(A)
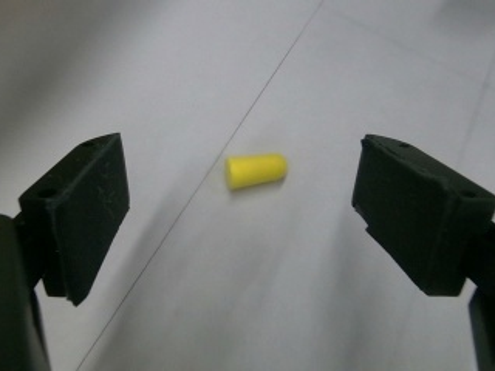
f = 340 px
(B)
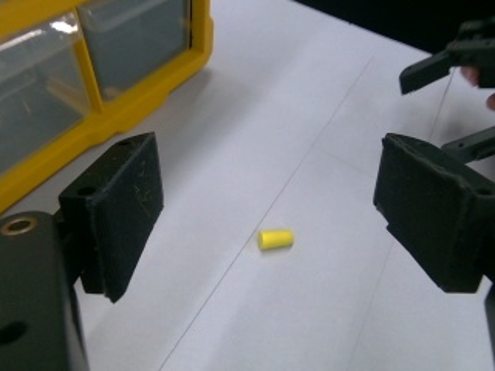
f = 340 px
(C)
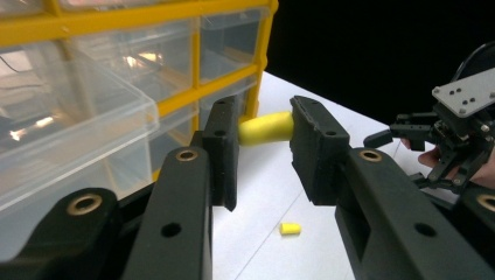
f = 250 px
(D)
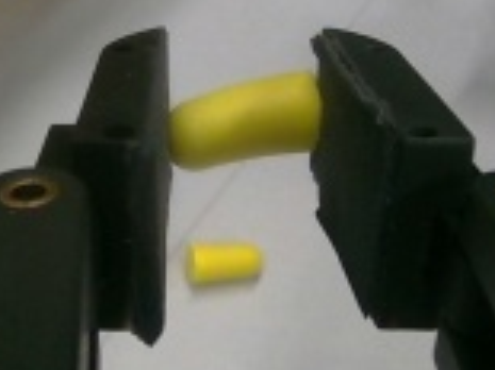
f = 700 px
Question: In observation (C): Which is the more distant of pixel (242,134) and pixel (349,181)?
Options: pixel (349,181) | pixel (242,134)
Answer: pixel (242,134)

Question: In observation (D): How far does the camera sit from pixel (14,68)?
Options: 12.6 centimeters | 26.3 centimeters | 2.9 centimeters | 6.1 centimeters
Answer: 26.3 centimeters

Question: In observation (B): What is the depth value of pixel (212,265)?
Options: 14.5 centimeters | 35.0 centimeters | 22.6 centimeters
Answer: 22.6 centimeters

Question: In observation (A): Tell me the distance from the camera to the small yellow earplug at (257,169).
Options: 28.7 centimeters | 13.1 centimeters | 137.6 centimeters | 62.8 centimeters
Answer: 13.1 centimeters

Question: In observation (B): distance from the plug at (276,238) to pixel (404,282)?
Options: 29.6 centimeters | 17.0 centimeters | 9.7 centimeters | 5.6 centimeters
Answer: 9.7 centimeters

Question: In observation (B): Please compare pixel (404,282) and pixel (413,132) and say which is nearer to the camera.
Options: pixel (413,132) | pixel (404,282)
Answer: pixel (404,282)

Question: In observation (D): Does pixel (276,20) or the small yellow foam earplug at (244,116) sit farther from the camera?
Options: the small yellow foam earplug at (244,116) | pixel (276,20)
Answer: pixel (276,20)

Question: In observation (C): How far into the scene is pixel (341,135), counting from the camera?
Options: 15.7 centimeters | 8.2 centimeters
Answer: 8.2 centimeters

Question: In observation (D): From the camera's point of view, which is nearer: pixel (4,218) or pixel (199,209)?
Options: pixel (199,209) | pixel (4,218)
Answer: pixel (4,218)

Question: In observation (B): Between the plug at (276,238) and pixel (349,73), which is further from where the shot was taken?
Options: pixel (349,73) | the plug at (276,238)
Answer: pixel (349,73)

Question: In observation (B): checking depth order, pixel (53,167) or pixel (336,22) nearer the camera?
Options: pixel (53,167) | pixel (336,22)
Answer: pixel (53,167)

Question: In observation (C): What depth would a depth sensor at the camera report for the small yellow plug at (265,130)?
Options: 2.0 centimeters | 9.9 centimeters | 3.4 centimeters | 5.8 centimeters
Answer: 9.9 centimeters

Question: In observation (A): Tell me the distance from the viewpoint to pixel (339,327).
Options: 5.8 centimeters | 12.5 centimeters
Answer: 12.5 centimeters

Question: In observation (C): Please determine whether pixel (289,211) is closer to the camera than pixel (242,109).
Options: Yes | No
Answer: Yes

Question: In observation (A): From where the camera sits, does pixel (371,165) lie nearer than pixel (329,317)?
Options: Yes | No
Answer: Yes

